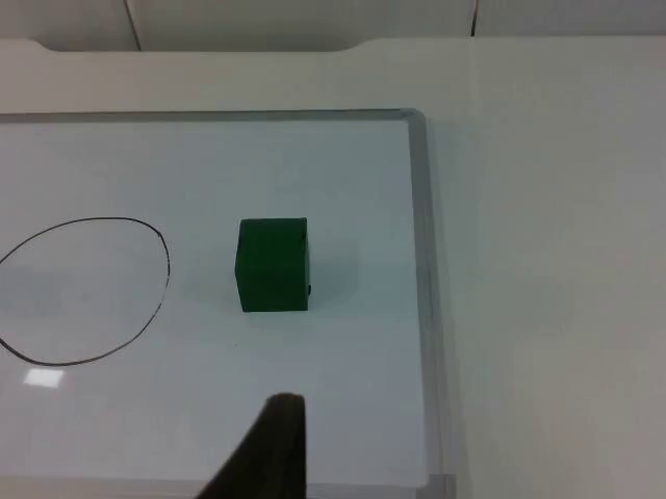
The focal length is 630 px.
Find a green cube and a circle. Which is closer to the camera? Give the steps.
Green cube: pixel (273, 263), depth: about 44.0 cm
Circle: pixel (78, 292), depth: about 49.6 cm
Comparison: 44.0 < 49.6
Closer to the camera: green cube
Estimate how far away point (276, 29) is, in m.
0.749
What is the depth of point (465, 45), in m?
0.712
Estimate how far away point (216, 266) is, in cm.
50.7
